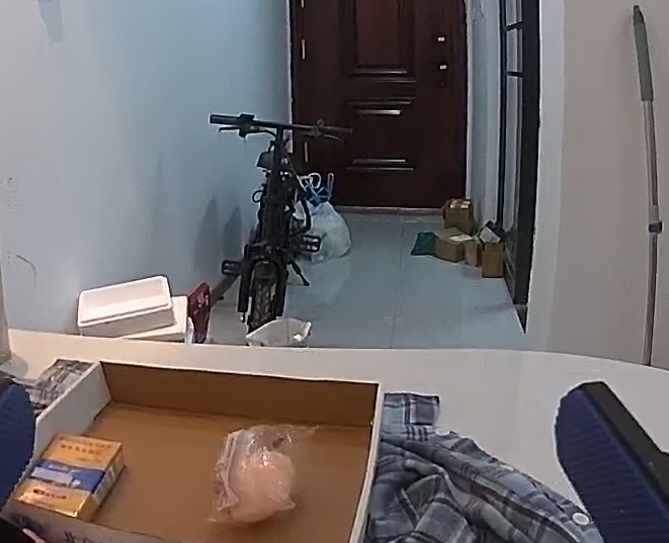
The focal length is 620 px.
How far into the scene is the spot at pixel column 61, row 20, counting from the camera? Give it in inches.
53.9 inches
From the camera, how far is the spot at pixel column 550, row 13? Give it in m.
1.492 metres
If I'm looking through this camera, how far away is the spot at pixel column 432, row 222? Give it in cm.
399.0 centimetres
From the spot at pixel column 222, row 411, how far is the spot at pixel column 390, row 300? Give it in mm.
2360 millimetres
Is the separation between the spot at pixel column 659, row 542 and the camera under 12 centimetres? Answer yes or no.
yes
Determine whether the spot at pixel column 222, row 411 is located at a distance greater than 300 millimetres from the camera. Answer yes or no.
yes
